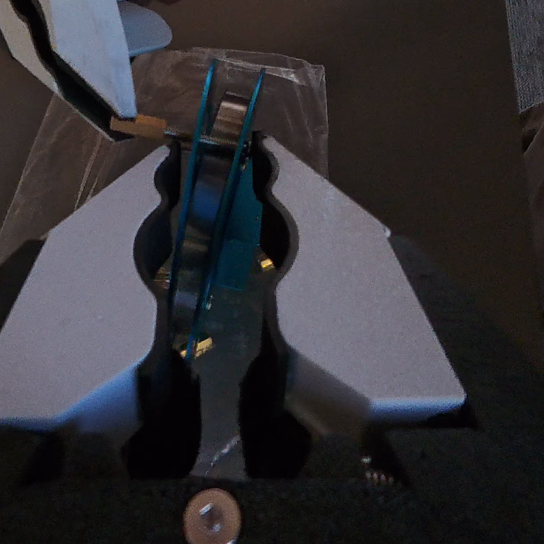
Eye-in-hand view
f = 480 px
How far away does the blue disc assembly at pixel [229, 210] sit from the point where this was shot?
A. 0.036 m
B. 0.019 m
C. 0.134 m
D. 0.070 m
C
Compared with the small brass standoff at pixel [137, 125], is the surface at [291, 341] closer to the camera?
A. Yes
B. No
A
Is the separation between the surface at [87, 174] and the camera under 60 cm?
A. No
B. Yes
B
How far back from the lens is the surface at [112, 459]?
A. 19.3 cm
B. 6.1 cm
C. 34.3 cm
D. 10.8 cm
B
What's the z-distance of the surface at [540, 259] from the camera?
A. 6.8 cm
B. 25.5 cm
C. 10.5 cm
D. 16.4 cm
B
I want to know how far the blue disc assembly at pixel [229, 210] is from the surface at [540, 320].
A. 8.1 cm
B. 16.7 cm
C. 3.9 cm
B
